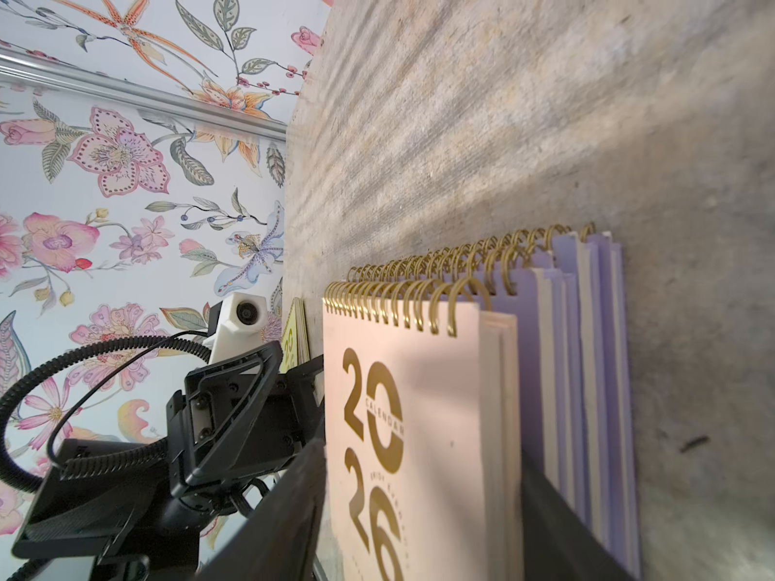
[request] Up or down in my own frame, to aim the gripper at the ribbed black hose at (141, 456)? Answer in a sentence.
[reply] The gripper should go down.
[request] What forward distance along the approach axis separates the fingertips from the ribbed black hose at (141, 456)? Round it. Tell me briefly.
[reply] 9 cm more.
